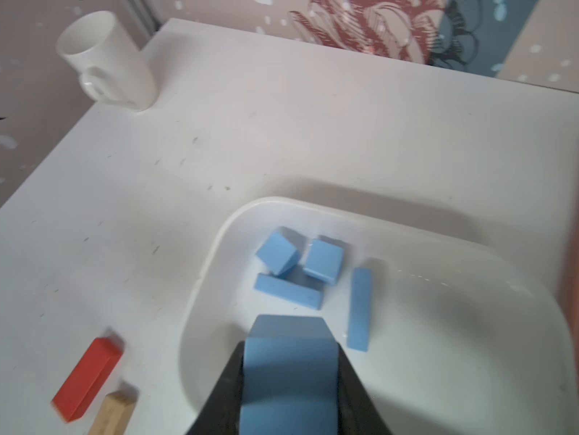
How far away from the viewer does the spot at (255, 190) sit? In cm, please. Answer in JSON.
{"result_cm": 29.8}
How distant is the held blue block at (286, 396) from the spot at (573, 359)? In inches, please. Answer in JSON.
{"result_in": 7.0}
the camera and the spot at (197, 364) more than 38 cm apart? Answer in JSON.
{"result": false}
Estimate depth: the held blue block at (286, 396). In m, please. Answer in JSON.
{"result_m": 0.076}
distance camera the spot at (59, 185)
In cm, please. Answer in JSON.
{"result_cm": 36.1}
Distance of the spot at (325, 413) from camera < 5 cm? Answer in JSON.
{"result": false}
